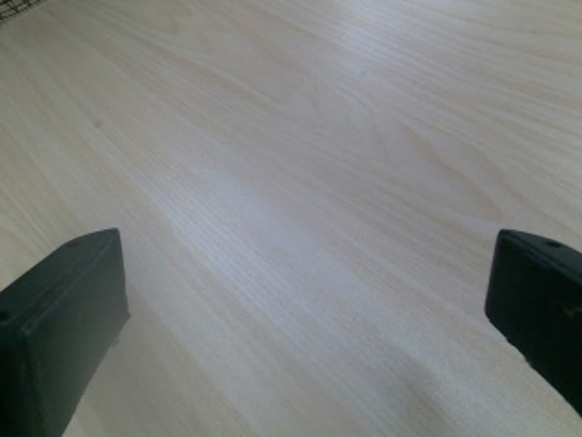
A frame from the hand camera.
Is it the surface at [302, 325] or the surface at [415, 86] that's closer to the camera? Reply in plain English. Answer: That's the surface at [302, 325].
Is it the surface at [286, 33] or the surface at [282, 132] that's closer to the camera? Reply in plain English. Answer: That's the surface at [282, 132].
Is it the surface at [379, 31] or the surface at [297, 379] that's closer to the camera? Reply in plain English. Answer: That's the surface at [297, 379].
